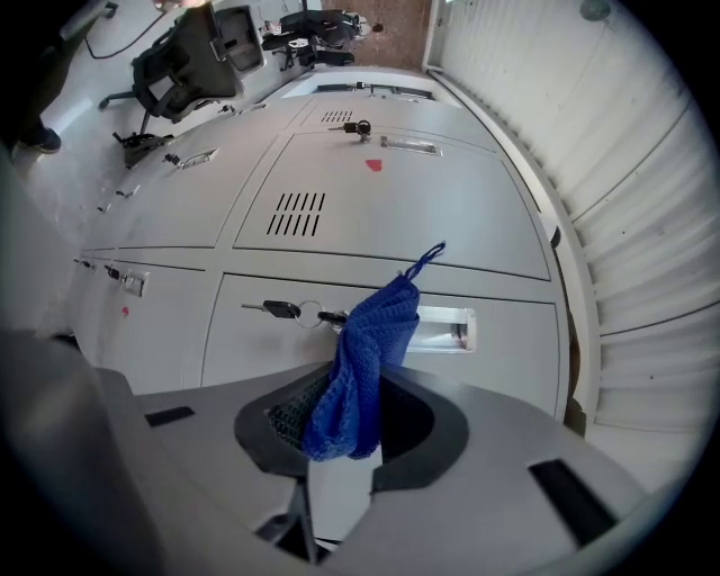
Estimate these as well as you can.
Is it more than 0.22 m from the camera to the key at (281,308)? no
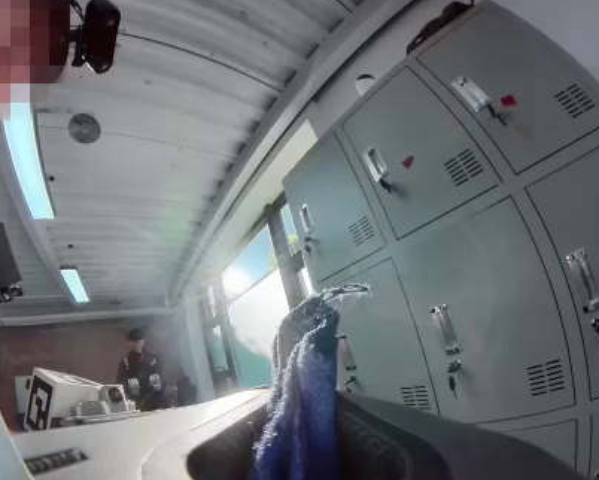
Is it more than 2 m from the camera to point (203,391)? yes
